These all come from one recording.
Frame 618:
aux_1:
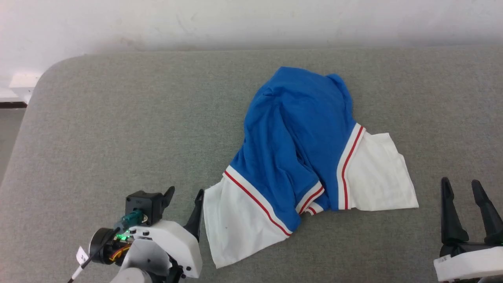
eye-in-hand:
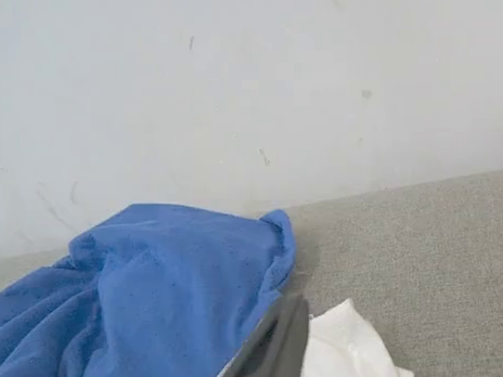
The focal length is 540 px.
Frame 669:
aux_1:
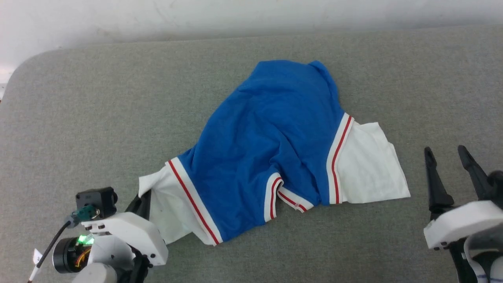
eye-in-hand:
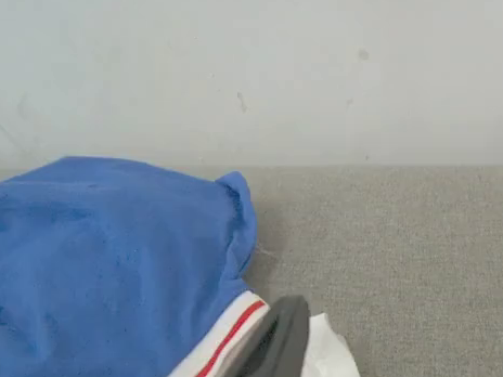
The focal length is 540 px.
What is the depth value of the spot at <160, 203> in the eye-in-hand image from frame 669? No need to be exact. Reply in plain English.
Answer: About 0.32m.
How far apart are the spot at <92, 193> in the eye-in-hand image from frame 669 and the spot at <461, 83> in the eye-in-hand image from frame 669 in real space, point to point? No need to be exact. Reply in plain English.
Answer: Roughly 0.34m in a straight line.
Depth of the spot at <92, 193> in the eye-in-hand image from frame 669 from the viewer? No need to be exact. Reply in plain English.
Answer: Roughly 0.33m.
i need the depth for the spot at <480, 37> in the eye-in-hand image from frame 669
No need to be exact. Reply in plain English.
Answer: 0.47m, roughly.
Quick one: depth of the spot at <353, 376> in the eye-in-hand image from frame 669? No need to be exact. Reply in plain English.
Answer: Roughly 0.23m from the viewpoint.
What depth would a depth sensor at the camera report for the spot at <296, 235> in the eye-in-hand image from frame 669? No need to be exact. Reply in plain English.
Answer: The spot at <296, 235> in the eye-in-hand image from frame 669 sits about 0.35m away.
